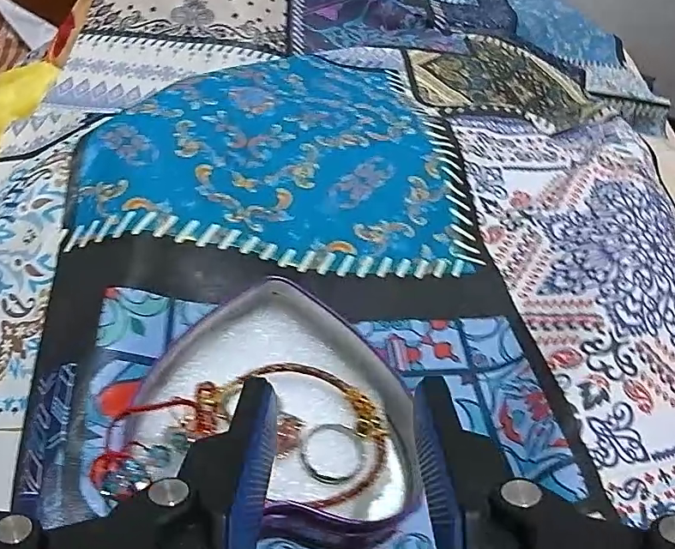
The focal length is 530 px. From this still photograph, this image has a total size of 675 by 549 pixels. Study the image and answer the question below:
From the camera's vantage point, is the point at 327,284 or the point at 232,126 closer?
the point at 327,284

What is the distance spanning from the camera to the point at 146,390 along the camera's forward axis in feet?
0.540

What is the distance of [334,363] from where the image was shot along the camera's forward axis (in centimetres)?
19.2

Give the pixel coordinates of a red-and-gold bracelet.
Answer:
(313,371)

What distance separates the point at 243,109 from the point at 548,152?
0.211 meters

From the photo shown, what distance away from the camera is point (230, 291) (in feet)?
0.745

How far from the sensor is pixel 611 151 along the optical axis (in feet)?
1.058

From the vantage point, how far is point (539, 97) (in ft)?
1.605

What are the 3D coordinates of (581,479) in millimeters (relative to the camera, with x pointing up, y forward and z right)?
(-74, 165, 87)

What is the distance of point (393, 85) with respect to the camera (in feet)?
1.418

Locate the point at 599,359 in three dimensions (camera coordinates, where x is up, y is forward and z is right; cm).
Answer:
(-3.7, 20.2, 11.1)

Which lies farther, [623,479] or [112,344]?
[112,344]

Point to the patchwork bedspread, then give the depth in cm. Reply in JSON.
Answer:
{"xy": [276, 155], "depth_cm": 29.6}

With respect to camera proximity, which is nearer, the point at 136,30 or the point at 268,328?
the point at 268,328

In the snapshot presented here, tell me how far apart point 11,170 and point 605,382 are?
37.8 cm

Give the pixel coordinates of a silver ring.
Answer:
[330,451]

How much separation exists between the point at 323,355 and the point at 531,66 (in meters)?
0.468

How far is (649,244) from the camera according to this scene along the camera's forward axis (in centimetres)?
25.1

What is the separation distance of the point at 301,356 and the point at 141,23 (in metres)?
0.446

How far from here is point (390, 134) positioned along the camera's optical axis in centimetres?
33.3

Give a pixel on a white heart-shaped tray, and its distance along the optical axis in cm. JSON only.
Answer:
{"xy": [279, 294], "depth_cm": 19.9}
